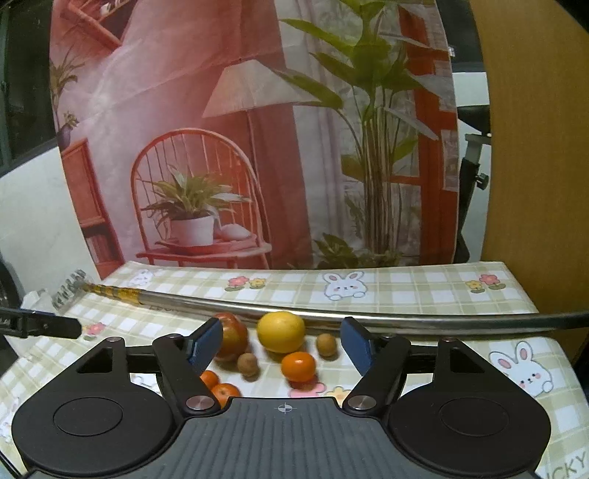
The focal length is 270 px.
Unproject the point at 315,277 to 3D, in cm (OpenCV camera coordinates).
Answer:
(5.8, 3.5, 49.7)

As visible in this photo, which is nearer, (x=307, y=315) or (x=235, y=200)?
(x=307, y=315)

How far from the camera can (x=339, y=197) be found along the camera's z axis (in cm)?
63.5

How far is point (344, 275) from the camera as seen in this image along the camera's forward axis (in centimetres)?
48.8

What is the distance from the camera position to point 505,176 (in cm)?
35.8

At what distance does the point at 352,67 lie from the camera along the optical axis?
48.3 cm

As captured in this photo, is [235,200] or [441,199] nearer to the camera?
[441,199]

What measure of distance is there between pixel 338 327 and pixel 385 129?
1.465 feet

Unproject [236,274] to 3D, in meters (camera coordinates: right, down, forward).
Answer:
(-0.094, 0.033, 0.549)

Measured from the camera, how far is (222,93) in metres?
0.557

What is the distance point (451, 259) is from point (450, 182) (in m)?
0.203

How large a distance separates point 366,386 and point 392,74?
633 mm

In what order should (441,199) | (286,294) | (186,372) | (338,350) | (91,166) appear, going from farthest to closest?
(91,166), (441,199), (286,294), (338,350), (186,372)

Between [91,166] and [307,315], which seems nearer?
[307,315]

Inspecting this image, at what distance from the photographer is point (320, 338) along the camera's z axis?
32.0cm

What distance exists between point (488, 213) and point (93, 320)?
818 mm

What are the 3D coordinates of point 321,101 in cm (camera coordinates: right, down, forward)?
(8.4, -34.5, 53.5)

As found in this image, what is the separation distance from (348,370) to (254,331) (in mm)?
149

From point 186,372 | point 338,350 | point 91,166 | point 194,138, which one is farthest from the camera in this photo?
point 91,166

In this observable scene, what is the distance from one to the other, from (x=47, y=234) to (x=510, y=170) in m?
1.779

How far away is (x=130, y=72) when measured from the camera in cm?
54.9

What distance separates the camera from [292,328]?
0.318m

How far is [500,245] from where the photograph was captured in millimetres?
412
